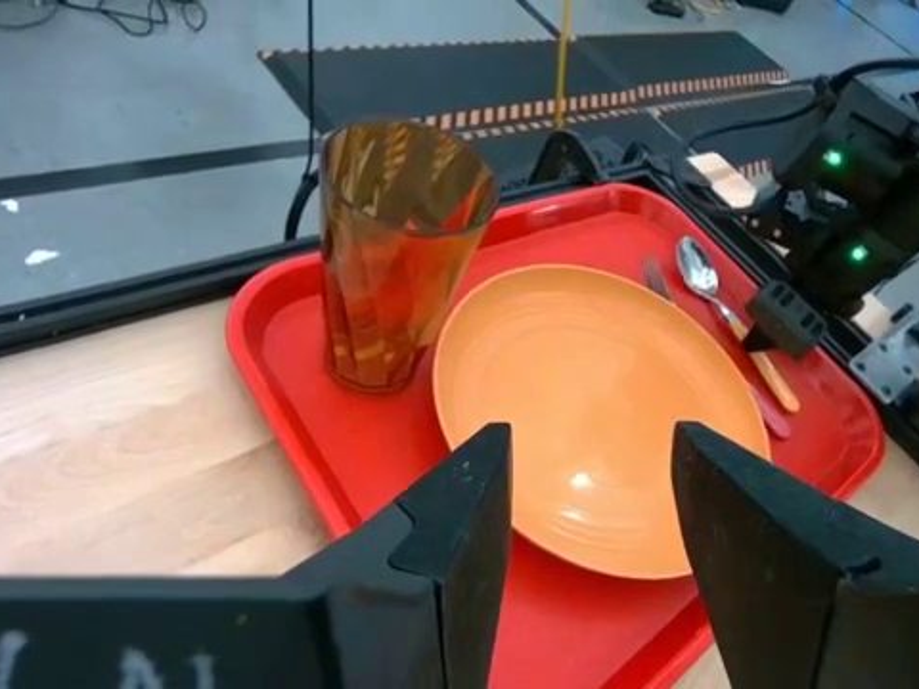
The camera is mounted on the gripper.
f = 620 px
The horizontal offset in the image from the tool tip to the amber cup at [408, 182] is 82 millimetres left.
In the wrist camera view, aligning the jaws with the tray at [600, 630] takes a move of 27 millimetres right and 219 millimetres down.
To be aimed dead at the amber cup at [408, 182], I should move in my camera view up.
Projected onto the approach axis, the distance from the fingertips to the tray at [600, 630] comes to 184 millimetres.
The along-axis distance from the fingertips to the plate at [575, 360] works out to 346 millimetres.
The amber cup at [408, 182] lies ahead of the gripper tips, along the gripper axis, by 262 millimetres.
